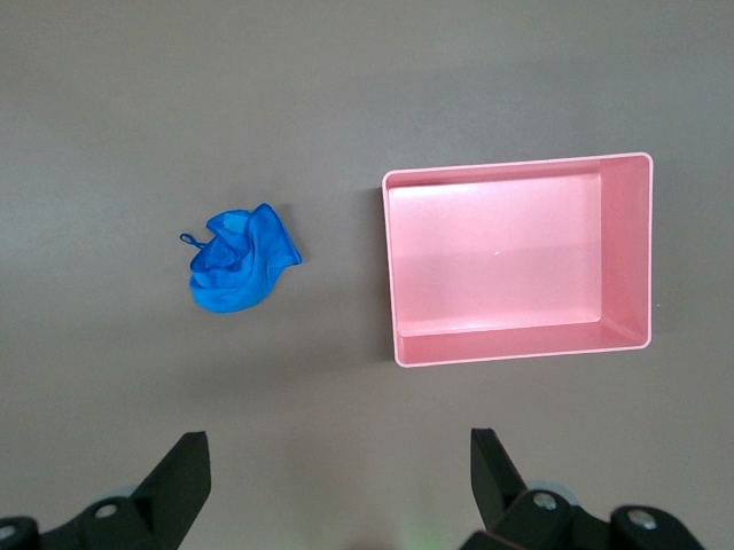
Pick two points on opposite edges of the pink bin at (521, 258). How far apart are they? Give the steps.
Actual size ≈ 33.1 cm
Opposite edges: (390, 269), (650, 250)
Size in pixels = sqrt((650 - 390)^2 + (269 - 250)^2) = 261 px
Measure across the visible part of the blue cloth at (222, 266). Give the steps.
Actual size ≈ 15.3 cm
Opposite edges: (189, 285), (285, 232)
Size in pixels = sqrt((285 - 189)^2 + (285 - 232)^2) = 110 px
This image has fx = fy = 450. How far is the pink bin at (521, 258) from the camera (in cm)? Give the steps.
Distance = focal length * actual size / size in pixels = 450 * 33.1 / 261 = 57.1 cm
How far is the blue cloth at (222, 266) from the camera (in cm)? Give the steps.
Distance = focal length * actual size / size in pixels = 450 * 15.3 / 110 = 62.6 cm
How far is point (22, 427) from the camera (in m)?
0.67
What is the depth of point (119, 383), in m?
0.66
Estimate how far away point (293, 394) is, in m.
0.67
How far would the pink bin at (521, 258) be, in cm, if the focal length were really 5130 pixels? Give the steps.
Distance = focal length * actual size / size in pixels = 5130 * 33.1 / 261 = 650.6 cm
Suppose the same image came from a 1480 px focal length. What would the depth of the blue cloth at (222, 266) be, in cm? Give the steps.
Distance = focal length * actual size / size in pixels = 1480 * 15.3 / 110 = 205.9 cm
